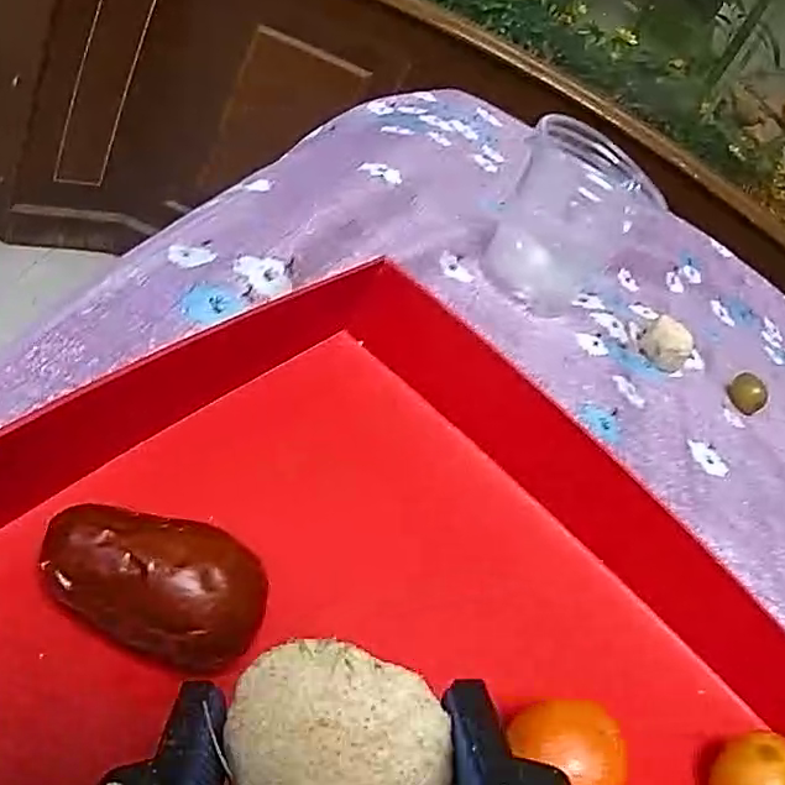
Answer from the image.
distance the dark red date @ [152, 586] to the red tray @ [214, 364] (centimetres):
8
distant one of the dark red date, the round beige cut chunk:
dark red date
the dark red date measured length (centimetres):
5
width of the dark red date (centimetres):
3
